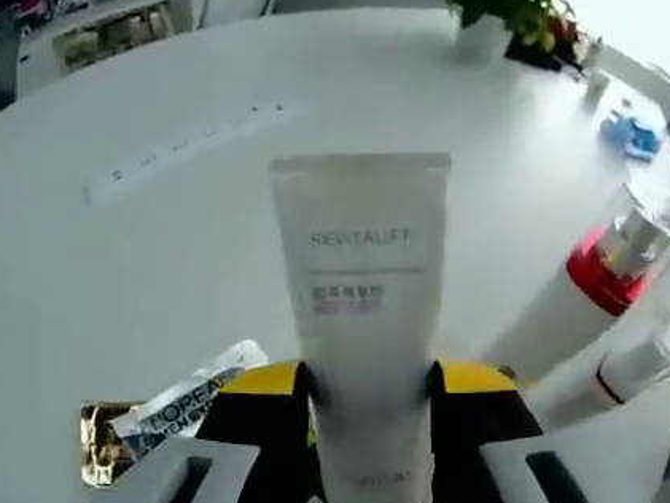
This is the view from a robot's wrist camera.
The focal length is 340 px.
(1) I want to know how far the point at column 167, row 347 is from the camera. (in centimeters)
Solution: 20.9 centimeters
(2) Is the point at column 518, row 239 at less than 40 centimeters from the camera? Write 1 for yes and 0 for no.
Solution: 1
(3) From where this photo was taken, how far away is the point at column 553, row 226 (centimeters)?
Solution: 30.9 centimeters
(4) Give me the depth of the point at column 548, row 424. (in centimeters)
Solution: 16.0 centimeters
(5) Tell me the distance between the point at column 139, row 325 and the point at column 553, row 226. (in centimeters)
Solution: 39.9 centimeters
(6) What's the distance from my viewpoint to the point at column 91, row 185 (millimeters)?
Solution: 306 millimeters
